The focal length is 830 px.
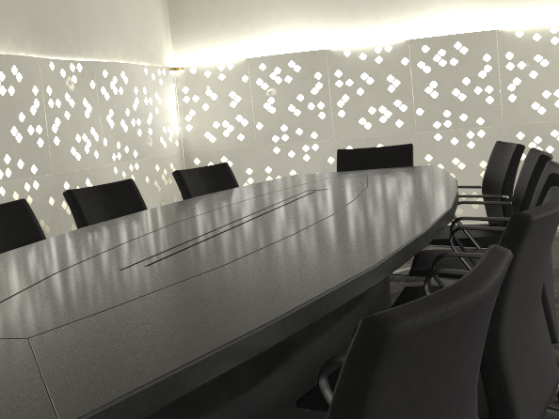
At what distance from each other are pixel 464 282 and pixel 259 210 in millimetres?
1833

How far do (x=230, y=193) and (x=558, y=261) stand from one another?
214 cm

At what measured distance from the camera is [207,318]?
1323 mm

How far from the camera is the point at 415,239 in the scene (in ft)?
6.31

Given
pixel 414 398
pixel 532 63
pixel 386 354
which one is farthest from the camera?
pixel 532 63

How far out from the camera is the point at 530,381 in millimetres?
1601

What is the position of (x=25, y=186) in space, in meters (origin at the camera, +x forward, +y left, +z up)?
(4.55, 1.37, 0.13)

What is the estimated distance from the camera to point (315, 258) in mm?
1768

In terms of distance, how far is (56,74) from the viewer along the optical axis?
4.82 metres

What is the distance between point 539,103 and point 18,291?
4.54 meters

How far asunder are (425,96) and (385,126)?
0.35m

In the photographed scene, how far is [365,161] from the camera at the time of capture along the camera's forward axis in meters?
4.46

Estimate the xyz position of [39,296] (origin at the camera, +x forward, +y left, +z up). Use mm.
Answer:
(1652, 471, -170)

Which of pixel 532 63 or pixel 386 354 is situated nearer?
pixel 386 354

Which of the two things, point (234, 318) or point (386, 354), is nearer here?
point (386, 354)

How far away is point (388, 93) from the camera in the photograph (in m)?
5.86

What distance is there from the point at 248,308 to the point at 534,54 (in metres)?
4.69

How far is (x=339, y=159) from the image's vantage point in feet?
14.7

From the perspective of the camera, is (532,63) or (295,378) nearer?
(295,378)

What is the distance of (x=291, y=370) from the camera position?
1964 mm

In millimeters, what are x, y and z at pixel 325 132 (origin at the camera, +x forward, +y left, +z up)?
(6043, -332, 557)

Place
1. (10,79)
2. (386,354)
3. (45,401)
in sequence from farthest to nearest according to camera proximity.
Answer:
(10,79) > (45,401) > (386,354)

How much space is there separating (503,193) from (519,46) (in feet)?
7.93
